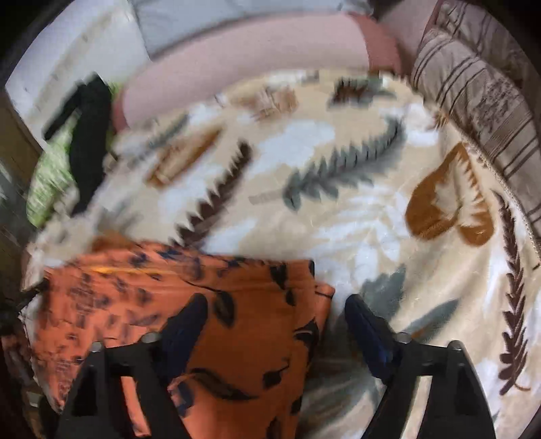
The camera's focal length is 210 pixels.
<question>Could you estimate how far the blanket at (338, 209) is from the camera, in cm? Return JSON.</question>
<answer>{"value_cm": 17.4}</answer>
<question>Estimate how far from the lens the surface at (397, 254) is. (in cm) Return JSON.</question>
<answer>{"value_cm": 13.7}</answer>
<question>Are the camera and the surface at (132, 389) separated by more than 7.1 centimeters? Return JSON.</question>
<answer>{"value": true}</answer>
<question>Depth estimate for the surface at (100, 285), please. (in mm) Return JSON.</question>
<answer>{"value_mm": 164}</answer>
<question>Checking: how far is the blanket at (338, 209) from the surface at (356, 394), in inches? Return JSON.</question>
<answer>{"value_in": 5.7}</answer>
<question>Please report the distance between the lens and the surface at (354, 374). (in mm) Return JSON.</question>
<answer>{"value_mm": 103}</answer>
